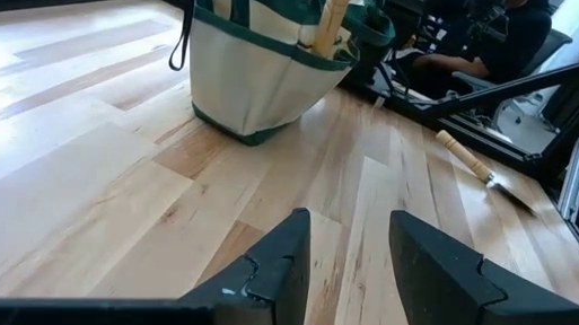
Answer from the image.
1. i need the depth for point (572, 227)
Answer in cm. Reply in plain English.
The distance from the camera to point (572, 227) is 48.2 centimeters.
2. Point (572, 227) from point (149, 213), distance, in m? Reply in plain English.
The real-world distance between point (572, 227) and point (149, 213) is approximately 0.549 meters.
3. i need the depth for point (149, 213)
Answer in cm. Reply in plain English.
The estimated depth of point (149, 213) from the camera is 24.9 centimeters.
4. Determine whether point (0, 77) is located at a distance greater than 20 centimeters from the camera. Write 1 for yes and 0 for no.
1
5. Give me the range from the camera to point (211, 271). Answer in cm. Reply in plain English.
From the lens, point (211, 271) is about 22.8 centimeters away.
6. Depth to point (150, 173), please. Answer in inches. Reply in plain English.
Point (150, 173) appears at a camera distance of 11.1 inches.
